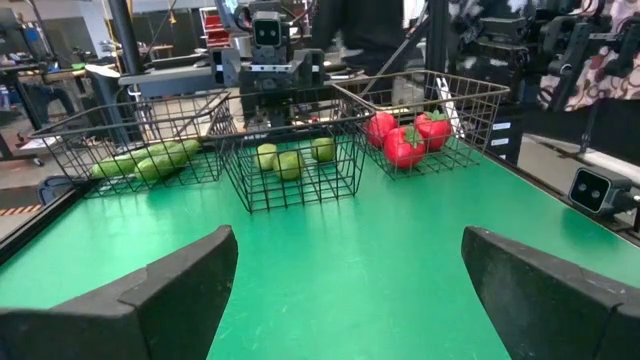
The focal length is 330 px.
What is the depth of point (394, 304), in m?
0.291
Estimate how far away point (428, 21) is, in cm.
72.5
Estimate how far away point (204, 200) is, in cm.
51.1
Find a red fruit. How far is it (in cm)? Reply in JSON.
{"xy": [405, 148], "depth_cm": 53.8}
